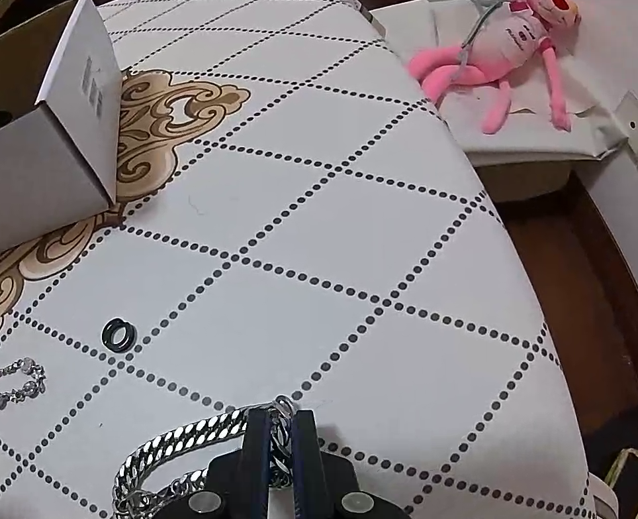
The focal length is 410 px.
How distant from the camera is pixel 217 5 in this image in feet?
0.907

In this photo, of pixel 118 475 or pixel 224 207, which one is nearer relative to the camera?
pixel 118 475

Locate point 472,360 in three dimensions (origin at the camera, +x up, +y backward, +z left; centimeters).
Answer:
(-3.6, -14.1, -5.8)

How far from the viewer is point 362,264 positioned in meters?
0.161

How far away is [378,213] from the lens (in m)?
0.172

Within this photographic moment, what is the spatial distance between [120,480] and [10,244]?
0.134 metres

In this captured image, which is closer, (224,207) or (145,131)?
(224,207)

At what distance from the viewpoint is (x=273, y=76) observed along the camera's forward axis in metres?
0.221

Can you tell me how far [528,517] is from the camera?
0.112 metres

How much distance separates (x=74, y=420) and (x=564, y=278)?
2.453 feet

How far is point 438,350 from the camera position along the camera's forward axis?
143 mm

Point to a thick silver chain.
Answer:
(177, 449)

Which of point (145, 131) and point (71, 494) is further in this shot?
point (145, 131)

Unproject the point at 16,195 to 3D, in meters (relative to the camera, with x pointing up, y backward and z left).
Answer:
(0.034, -0.144, 0.132)

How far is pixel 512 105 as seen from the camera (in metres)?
0.591

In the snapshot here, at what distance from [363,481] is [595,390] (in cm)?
64.0

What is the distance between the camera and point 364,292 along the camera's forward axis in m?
0.155

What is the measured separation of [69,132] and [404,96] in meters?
0.167

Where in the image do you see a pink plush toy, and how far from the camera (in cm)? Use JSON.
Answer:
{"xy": [513, 38], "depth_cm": 54.9}
